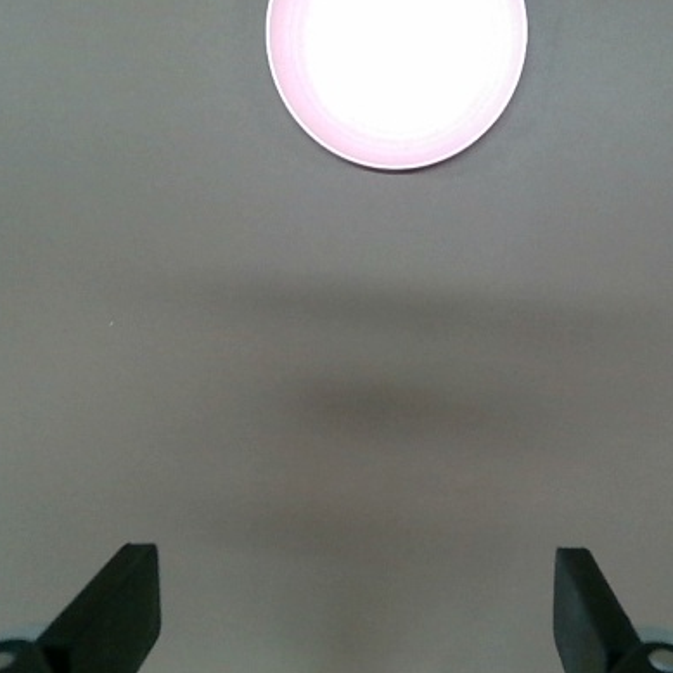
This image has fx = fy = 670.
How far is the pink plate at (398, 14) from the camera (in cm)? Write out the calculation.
True size ~ 19.7 cm
Edges: (267, 31), (526, 31)
Size in pixels = 526 - 267 = 259 px
Distance = focal length * true size / size in pixels = 670 * 19.7 / 259 = 51.0 cm
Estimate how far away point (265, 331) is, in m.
0.582
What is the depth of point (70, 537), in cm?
63.2
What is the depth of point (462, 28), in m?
0.519
